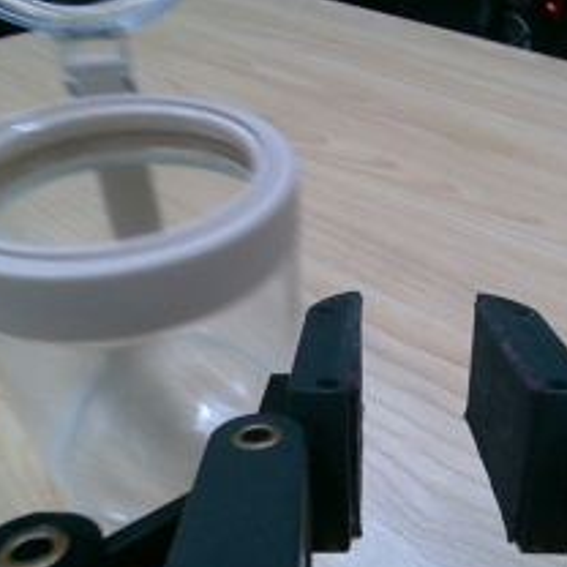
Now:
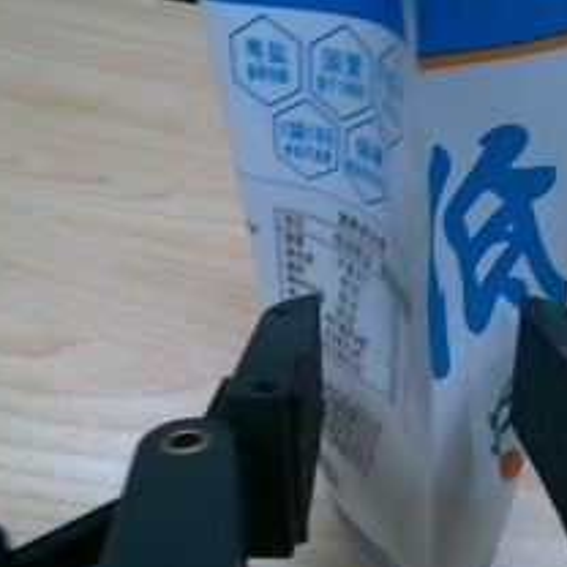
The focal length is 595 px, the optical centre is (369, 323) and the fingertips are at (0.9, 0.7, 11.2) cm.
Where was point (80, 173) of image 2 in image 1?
[511, 210]
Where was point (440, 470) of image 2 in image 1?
out of view
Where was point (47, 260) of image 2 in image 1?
[501, 290]
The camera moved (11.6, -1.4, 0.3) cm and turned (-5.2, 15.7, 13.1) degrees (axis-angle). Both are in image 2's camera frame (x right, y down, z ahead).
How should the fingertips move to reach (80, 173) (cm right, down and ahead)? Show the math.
Match in image 1: (511, 210)
Lens distortion: small
Without the rotation = (511, 210) rotated by (5.2, -15.7, -13.1) degrees = (313, 145)
Disparity in x = 313 - 80 = 233 px
Pixels from centre = 313 - 369 = -56 px
Depth = (focal length * move right - pixels from centre * move ahead) / disparity = (595 * 11.6 - (-56) * 0.3) / 233 = (6902 - (-16.8)) / 233 = 6918.8 / 233 = 29.7 cm
Right of the camera: about -14.6 cm
Down from the camera: about -7.6 cm
Offset = (right, down, depth) - fingertips = (-14.6, -7.6, 29.7) - (0.9, 0.7, 11.2) = (-15.5, -8.3, 18.5) cm
Would the fingertips close on that exact spot? no
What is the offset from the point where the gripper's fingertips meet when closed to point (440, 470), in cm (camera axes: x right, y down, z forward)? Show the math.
Match in image 1: out of view, so can't triangulate
Depth by eye: about 10.5 cm
Right of the camera = (x - centre x) * depth / focal length = (440 - 369) * 10.5 / 595 = 1.3 cm
Down from the camera = (y - centre y) * depth / focal length = (470 - 323) * 10.5 / 595 = 2.6 cm
Offset = (right, down, depth) - fingertips = (1.3, 2.6, 10.5) - (0.9, 0.7, 11.2) = (0.4, 1.9, -0.7) cm
Would the fingertips close on that exact spot? maybe
